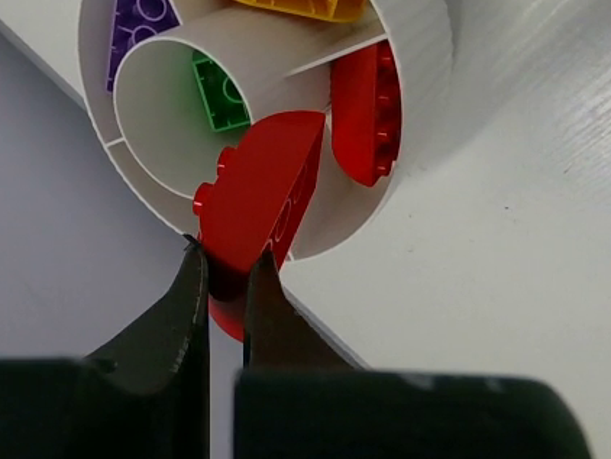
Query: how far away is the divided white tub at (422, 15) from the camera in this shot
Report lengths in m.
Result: 0.199 metres
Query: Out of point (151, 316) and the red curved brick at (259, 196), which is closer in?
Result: point (151, 316)
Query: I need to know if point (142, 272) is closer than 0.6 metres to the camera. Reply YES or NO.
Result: YES
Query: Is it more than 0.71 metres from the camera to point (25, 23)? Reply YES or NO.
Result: NO
